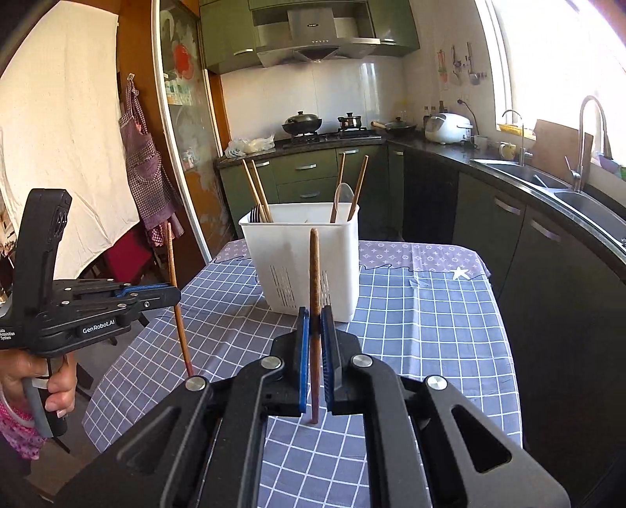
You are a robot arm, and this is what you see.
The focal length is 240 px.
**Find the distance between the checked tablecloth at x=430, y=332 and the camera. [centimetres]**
Around 29.1cm.

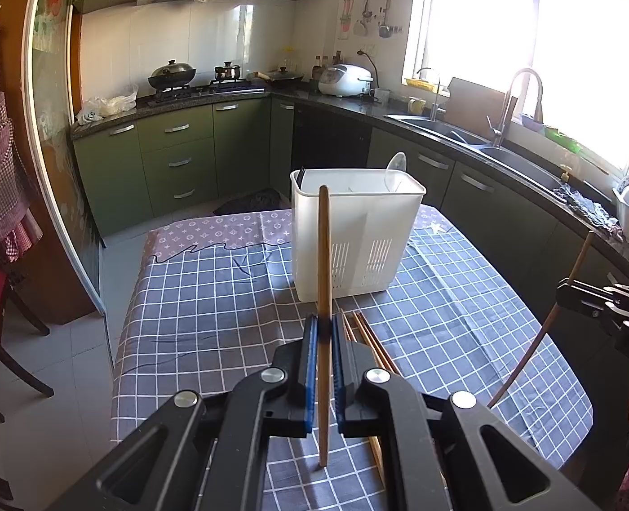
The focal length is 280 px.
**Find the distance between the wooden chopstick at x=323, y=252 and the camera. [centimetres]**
Around 12.8cm.

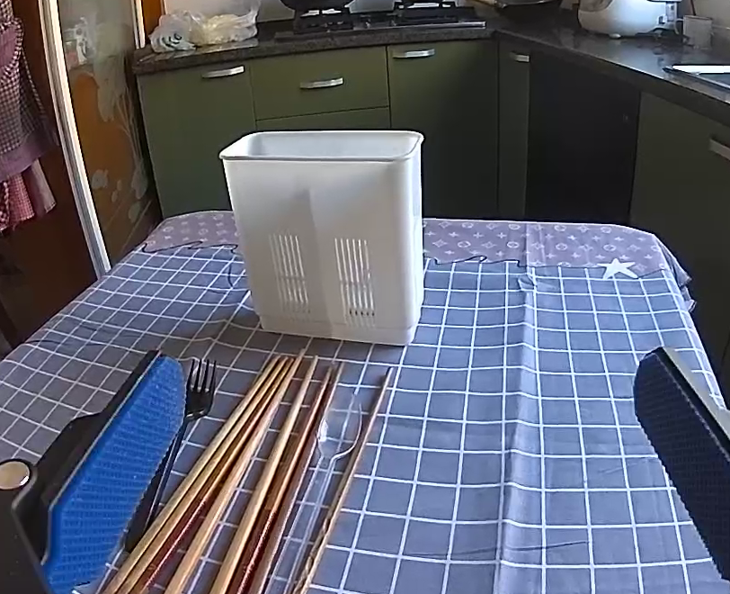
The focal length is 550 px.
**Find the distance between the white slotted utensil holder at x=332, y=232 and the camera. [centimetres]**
Around 39.4cm.

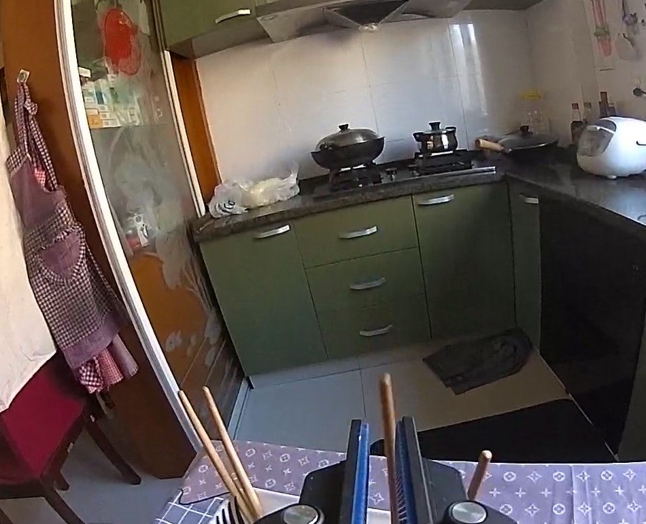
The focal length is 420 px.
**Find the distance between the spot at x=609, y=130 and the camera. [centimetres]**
Around 112.2cm.

